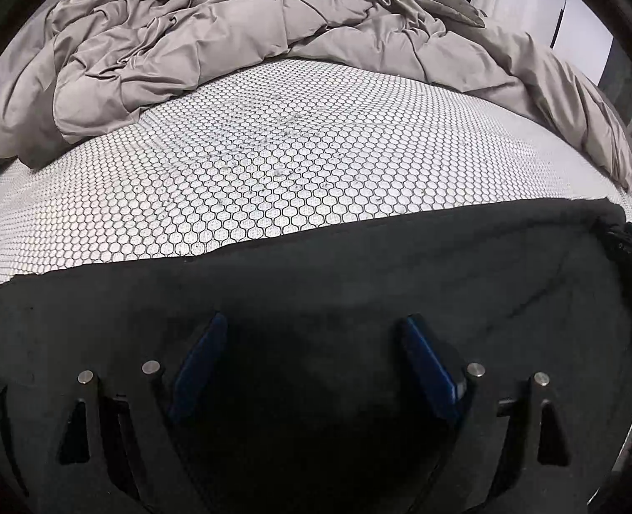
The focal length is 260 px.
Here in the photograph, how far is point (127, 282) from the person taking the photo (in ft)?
0.432

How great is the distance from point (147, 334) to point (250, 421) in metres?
0.073

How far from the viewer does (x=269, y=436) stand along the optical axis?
95 millimetres

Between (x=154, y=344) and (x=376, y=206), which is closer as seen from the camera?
(x=154, y=344)

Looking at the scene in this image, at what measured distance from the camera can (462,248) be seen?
0.519 feet

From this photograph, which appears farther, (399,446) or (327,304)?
(327,304)

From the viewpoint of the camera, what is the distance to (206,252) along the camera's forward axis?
155 mm

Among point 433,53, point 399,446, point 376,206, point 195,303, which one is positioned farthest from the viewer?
point 433,53

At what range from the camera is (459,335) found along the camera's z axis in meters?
0.125

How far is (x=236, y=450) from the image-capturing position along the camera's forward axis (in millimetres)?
88

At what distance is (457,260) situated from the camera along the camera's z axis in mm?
154

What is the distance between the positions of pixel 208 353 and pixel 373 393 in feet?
0.254

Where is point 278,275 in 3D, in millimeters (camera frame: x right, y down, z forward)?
(-21, 10, 142)

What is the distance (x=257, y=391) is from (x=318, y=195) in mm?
132

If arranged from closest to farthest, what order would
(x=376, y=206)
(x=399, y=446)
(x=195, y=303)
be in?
(x=399, y=446), (x=195, y=303), (x=376, y=206)

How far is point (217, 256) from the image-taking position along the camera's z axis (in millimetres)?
147

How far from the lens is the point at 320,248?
15.2cm

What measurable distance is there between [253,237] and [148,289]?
0.244 feet

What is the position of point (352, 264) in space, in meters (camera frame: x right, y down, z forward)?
(0.021, 0.005, 0.148)

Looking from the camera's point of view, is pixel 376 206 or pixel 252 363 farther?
pixel 376 206

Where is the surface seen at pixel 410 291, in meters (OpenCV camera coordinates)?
(0.054, 0.020, 0.141)

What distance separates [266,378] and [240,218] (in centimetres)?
10.2

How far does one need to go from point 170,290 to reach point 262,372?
72 mm
